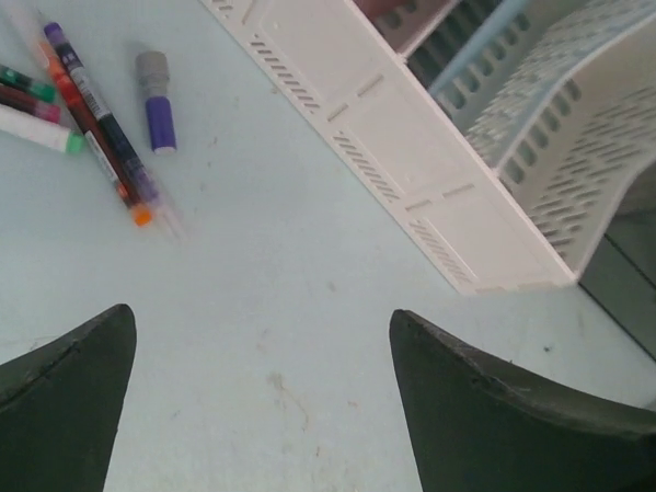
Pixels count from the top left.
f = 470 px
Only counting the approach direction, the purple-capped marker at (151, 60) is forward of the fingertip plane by 7 in.
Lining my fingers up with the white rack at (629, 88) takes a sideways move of 12 in to the right.
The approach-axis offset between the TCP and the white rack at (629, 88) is 11 in.
